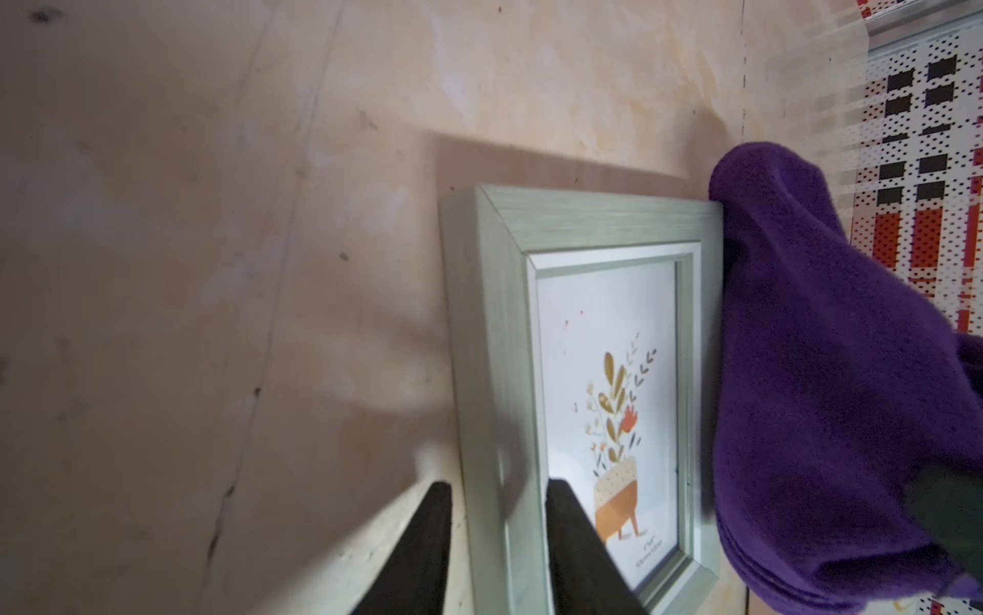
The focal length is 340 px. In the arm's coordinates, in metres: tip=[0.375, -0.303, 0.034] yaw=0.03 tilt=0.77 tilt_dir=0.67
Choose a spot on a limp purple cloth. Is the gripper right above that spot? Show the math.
Limp purple cloth: pixel (851, 402)
Where the gripper would land: (494, 498)
Offset right in the image ≈ 0.136 m
Offset up in the image ≈ 0.012 m
Image right, in the arm's axes = (cos(yaw), sin(yaw)) = (cos(0.03), sin(0.03)) = (1.000, 0.030)
Image up, in the arm's axes = (-sin(yaw), cos(yaw)) = (-0.030, 1.000)
Move = offset right * image right + offset up * image up = 0.136 * (1.000, 0.030) + 0.012 * (-0.030, 1.000) = (0.136, 0.016) m
New position = tip + move = (0.375, -0.303) + (0.136, 0.016) = (0.511, -0.287) m
Distance to move = sqrt(0.136^2 + 0.016^2) = 0.137 m
Lined up (within 0.02 m)? 0.137 >= 0.02, so no
